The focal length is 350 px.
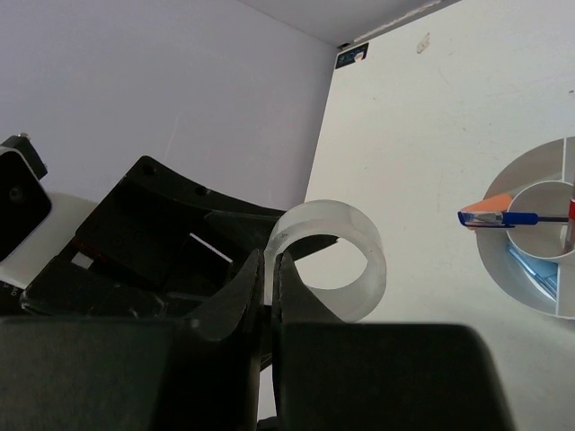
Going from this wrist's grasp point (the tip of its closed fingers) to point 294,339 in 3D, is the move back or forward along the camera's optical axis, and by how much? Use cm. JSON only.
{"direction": "back", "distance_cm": 11.6}

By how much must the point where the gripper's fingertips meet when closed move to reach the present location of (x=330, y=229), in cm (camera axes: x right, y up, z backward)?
(2.4, 1.3, 0.4)

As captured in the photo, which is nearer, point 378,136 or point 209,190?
point 209,190

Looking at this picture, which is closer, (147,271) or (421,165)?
(147,271)

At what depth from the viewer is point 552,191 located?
276 mm

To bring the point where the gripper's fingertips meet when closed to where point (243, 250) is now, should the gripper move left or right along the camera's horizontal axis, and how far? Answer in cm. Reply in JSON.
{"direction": "left", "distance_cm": 2.0}

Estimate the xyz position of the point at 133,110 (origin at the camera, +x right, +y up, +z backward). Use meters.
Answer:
(-0.302, 0.215, -0.683)

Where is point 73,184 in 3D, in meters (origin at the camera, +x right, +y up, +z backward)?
(-0.403, 0.068, -0.655)

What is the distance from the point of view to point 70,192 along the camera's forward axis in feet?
2.15

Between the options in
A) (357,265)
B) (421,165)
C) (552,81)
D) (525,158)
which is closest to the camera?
(525,158)

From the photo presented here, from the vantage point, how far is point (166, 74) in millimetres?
698

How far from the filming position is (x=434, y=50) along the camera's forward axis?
55.5cm

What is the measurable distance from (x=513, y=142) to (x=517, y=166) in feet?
0.39

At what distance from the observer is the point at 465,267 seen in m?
0.45

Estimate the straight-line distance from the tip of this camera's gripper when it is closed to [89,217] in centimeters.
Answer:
10.4

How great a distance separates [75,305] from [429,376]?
155mm

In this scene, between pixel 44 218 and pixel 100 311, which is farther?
pixel 44 218

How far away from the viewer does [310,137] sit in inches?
33.70

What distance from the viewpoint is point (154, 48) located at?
68.2 centimetres

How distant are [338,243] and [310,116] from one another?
0.34 meters

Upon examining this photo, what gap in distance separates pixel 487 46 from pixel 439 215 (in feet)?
0.78

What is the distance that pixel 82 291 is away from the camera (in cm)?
14.9

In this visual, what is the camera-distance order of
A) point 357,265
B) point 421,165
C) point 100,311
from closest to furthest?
1. point 100,311
2. point 421,165
3. point 357,265

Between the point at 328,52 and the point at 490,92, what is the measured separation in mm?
483

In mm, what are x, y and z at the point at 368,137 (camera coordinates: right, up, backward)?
(152, 156, -660)

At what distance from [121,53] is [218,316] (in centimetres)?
73.5

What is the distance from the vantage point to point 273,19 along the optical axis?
0.78m
